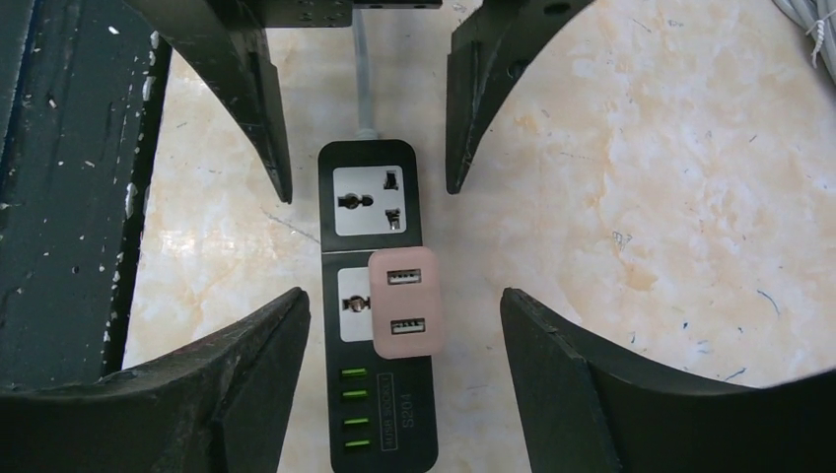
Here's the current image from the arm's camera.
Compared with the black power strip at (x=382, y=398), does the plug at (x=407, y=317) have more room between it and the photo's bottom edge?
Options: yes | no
yes

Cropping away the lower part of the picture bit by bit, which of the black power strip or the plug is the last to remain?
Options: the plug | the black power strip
the plug

